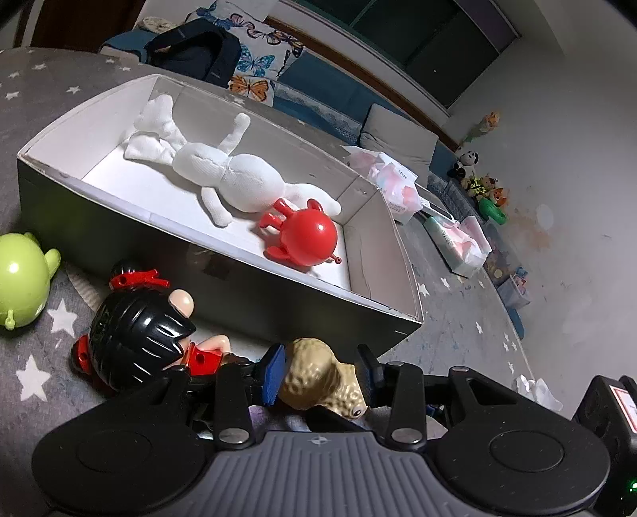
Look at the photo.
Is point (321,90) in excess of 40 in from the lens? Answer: yes
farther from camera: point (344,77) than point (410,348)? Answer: yes
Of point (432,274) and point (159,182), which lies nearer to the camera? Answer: point (159,182)
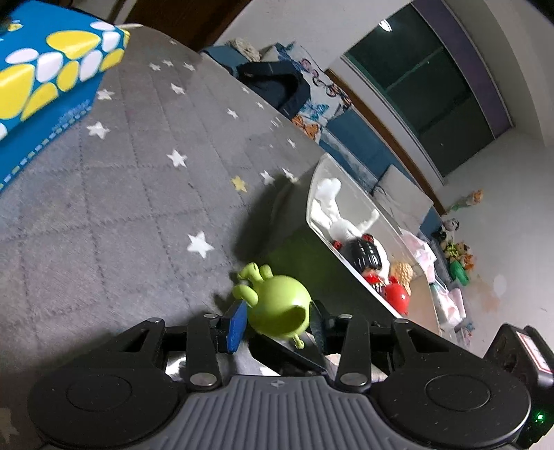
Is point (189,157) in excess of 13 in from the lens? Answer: no
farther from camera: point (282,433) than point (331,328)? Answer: no
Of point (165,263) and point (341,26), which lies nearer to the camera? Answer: point (165,263)
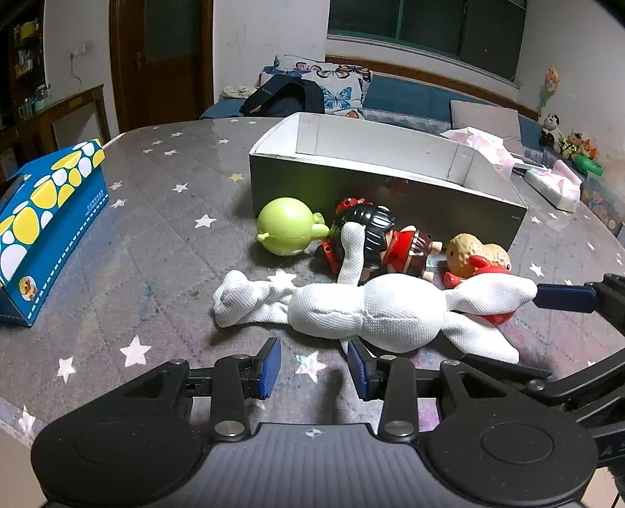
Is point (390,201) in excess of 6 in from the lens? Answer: yes
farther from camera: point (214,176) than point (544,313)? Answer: yes
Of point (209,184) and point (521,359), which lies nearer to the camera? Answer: point (521,359)
